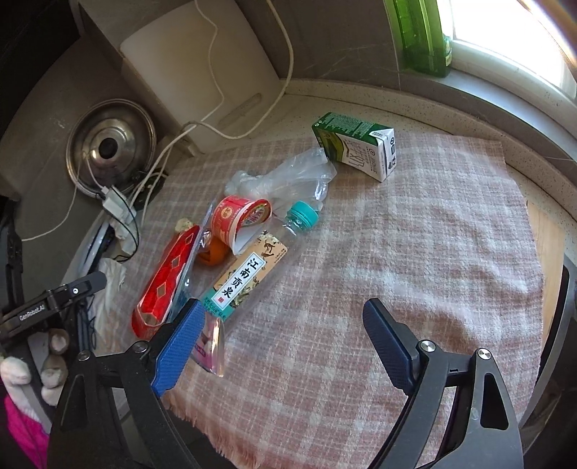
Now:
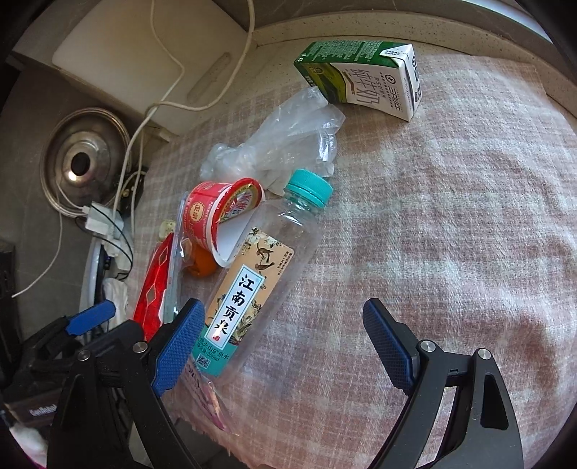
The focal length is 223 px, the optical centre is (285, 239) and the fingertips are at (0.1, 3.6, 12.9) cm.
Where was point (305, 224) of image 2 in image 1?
[298, 236]
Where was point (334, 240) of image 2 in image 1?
[313, 252]
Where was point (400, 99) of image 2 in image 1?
[377, 166]
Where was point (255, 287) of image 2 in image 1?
[258, 267]
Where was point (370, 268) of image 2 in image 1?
[335, 271]
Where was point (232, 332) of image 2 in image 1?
[234, 297]
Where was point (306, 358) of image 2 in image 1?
[281, 329]
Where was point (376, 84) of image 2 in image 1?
[363, 153]
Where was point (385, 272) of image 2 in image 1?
[344, 274]
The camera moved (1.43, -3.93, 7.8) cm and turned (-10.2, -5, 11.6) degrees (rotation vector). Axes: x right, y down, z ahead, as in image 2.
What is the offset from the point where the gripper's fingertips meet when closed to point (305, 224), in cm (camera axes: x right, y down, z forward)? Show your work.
Same point in image 1: (298, 236)
Lens distortion: small
With the camera's turn undone = (298, 236) rotated by (10.2, 5, -11.6) degrees = (313, 191)
Parallax in y = 191 - 224 = -33 px
Pixels from centre = 191 - 239 = -48 px
Depth = (focal length * move down - pixels from centre * move ahead) / parallax = (223 * (-3.93) - (-48) * 7.8) / (-33) = (-876.39 - (-374.4)) / (-33) = -501.99 / (-33) = 15.2 cm
Right of the camera = (x - centre x) * depth / focal length = (305 - 285) * 15.2 / 223 = 1.4 cm
Down from the camera = (y - centre y) * depth / focal length = (224 - 239) * 15.2 / 223 = -1.0 cm
Offset = (right, down, depth) - fingertips = (1.4, -1.0, 15.2) - (0.1, 3.6, 12.9) = (1.3, -4.6, 2.3) cm
Between the fingers? no
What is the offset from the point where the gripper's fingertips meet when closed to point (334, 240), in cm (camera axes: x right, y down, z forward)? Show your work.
Same point in image 1: (313, 252)
Lens distortion: small
With the camera's turn undone = (313, 252) rotated by (10.2, 5, -11.6) degrees = (331, 204)
Parallax in y = 204 - 240 = -36 px
Pixels from centre = 204 - 239 = -35 px
Depth = (focal length * move down - pixels from centre * move ahead) / parallax = (223 * (-3.93) - (-35) * 7.8) / (-36) = (-876.39 - (-273)) / (-36) = -603.39 / (-36) = 16.8 cm
Right of the camera = (x - centre x) * depth / focal length = (334 - 285) * 16.8 / 223 = 3.7 cm
Down from the camera = (y - centre y) * depth / focal length = (240 - 239) * 16.8 / 223 = 0.1 cm
Offset = (right, down, depth) - fingertips = (3.7, 0.1, 16.8) - (0.1, 3.6, 12.9) = (3.6, -3.5, 3.9) cm
Between the fingers? no
